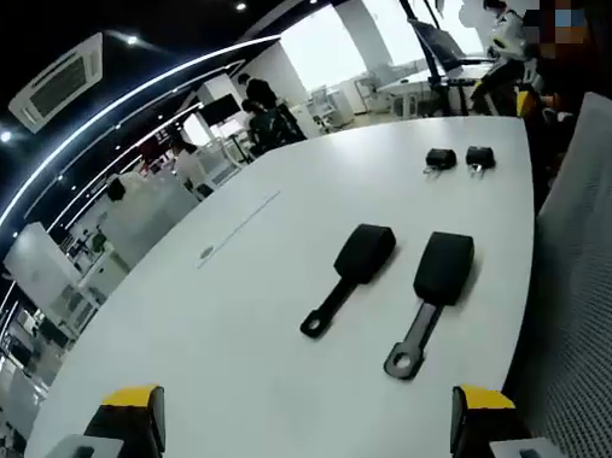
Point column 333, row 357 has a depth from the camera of 199 mm.
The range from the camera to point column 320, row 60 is 3913 mm.
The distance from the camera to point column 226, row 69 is 4622 mm.
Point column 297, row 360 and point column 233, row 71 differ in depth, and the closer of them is point column 297, row 360.
